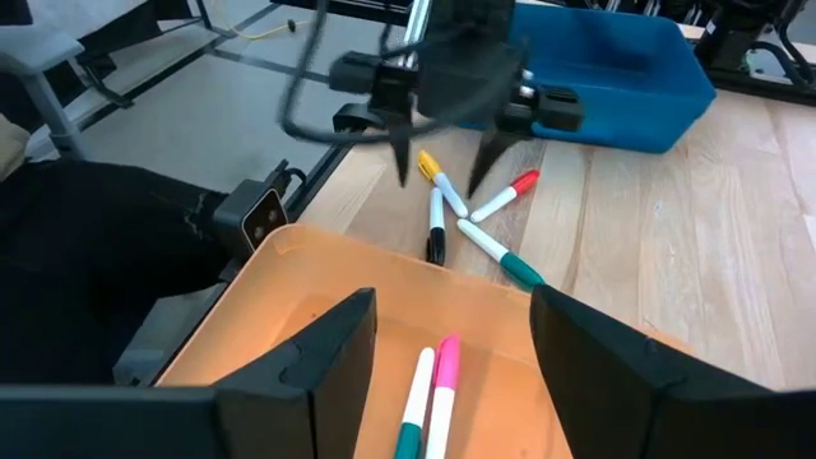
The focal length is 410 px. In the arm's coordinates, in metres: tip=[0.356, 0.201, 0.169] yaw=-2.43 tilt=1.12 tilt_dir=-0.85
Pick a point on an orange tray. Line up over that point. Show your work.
Orange tray: pixel (293, 274)
Where the gripper would land: below the picture
Gap right in the picture: about -0.093 m
Gap up in the picture: about 0.112 m
Picture right, in the arm's axes = (cos(yaw), sin(yaw)) = (cos(-2.43), sin(-2.43)) = (-0.757, -0.653)
Picture up, in the arm's axes = (-sin(yaw), cos(yaw)) = (0.653, -0.757)
Move = gap right * picture right + gap up * picture up = -0.093 * (-0.757, -0.653) + 0.112 * (0.653, -0.757) = (0.144, -0.024) m
New position = tip + move = (0.356, 0.201) + (0.144, -0.024) = (0.500, 0.177) m
Length of the move = sqrt(0.144^2 + (-0.024)^2) = 0.146 m
Lined up already (within 0.02 m)? 0.146 >= 0.02, so no
